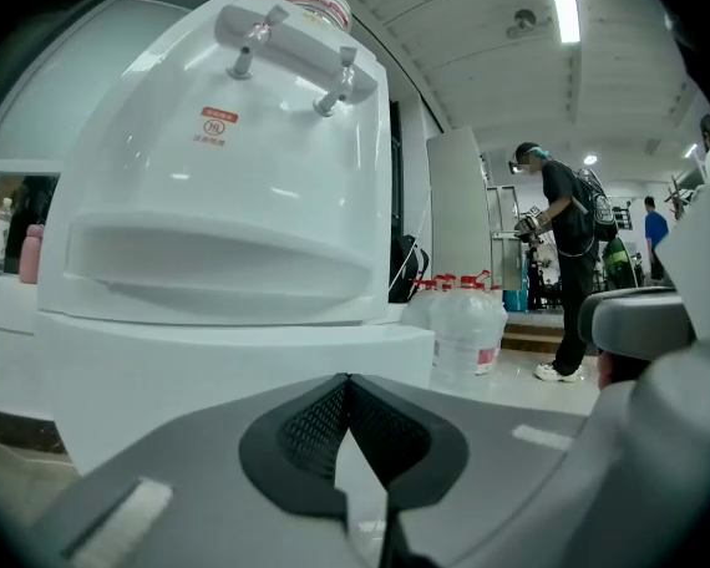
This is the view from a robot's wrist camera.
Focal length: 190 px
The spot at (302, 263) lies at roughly 11.7 cm from the camera.
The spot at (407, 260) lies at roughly 100.8 cm from the camera.
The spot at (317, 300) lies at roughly 14.1 cm from the camera.
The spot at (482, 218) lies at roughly 111.4 cm from the camera.
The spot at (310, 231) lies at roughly 17.5 cm from the camera.
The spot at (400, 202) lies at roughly 148.4 cm from the camera.
